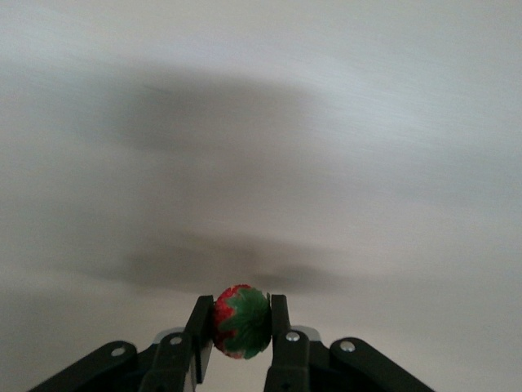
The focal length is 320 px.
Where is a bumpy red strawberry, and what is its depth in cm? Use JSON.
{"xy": [241, 309], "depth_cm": 13.7}
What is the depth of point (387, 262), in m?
0.183
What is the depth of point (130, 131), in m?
0.167
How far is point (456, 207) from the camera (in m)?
0.172
